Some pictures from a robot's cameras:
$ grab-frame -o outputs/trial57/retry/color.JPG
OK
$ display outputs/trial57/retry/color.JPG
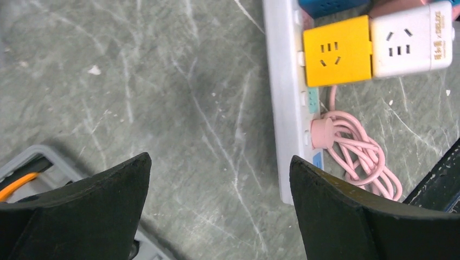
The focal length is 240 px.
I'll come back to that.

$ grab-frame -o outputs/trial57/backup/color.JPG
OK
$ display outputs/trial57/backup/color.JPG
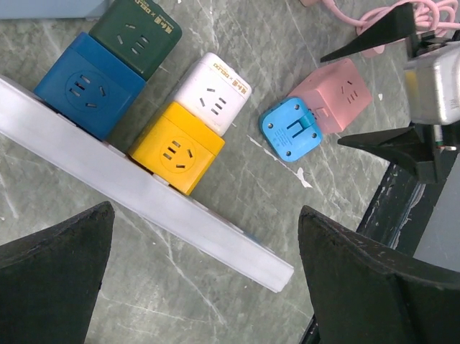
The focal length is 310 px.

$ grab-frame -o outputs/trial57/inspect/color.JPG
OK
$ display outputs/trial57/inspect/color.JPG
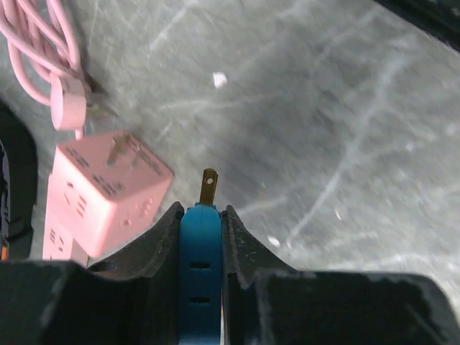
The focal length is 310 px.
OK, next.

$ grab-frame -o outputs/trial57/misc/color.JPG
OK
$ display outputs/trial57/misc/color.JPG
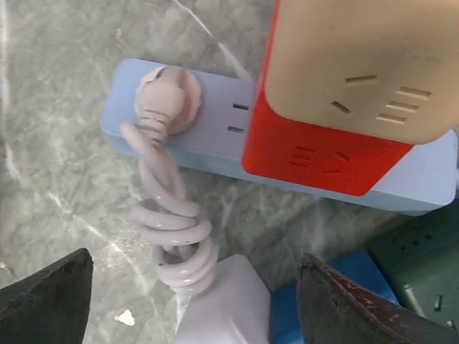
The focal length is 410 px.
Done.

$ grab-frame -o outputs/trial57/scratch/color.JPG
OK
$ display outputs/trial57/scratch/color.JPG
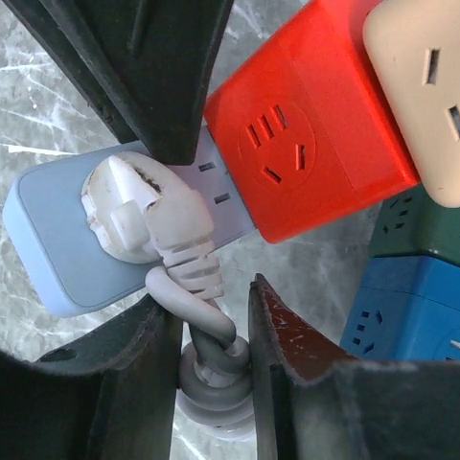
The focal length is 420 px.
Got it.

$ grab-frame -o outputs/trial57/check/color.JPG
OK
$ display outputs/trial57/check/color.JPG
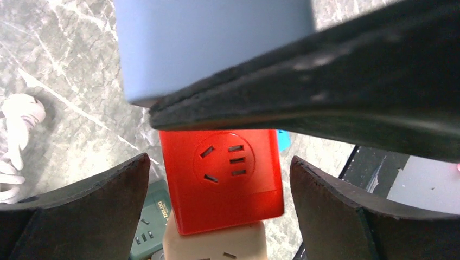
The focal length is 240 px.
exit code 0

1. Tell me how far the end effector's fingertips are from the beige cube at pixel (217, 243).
4.9 centimeters
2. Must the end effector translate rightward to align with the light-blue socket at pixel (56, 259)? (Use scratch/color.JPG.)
No
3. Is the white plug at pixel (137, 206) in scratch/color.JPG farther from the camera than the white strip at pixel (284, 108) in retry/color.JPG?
No
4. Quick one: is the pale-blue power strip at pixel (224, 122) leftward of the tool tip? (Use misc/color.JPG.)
No
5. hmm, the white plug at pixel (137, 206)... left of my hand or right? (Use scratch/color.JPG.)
Left
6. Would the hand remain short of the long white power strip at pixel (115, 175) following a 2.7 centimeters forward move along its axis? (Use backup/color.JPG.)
Yes
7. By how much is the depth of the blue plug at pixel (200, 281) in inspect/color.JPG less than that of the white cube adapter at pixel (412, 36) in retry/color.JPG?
10.1 centimeters
